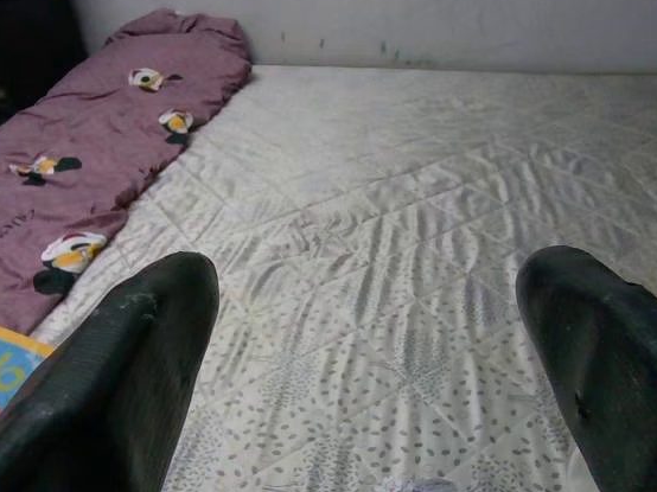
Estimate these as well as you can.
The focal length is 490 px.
Query: Identify whichever of the spot at <348, 157> and the spot at <473, 382> lies farther from the camera.
Result: The spot at <348, 157>
Query: Identify whichever of the spot at <280, 160> and the spot at <284, 384> lies farther from the camera.
Result: The spot at <280, 160>
Query: Identify whichever of the spot at <222, 174> and the spot at <282, 323> lies farther from the camera.
Result: The spot at <222, 174>
Query: How far into the scene is the spot at <548, 153>, counting from the camera?
Result: Roughly 0.958 m
Query: In three-dimensional space, how far apart are the spot at <548, 153> and the spot at <348, 157>?
Result: Roughly 0.404 m
